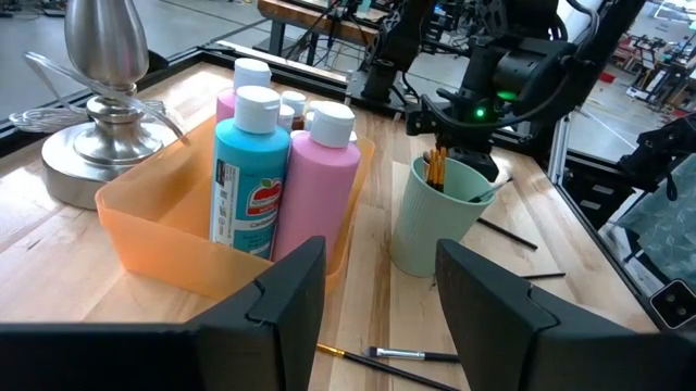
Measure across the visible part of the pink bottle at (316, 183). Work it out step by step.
Real size ≈ 4.8 cm
Opposite edges: (286, 178), (350, 190)
Size in pixels = √((350 − 286)² + (190 − 178)²) = 65 px
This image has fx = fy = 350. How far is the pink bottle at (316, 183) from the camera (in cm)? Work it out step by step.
Distance from the camera = focal length × real size ÷ size in pixels = 350 × 4.8 ÷ 65 = 25.8 cm
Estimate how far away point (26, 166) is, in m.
0.354
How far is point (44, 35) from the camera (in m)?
2.659
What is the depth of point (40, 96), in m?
2.001
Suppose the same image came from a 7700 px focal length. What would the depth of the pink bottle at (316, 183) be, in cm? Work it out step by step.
Distance from the camera = focal length × real size ÷ size in pixels = 7700 × 4.8 ÷ 65 = 568.6 cm
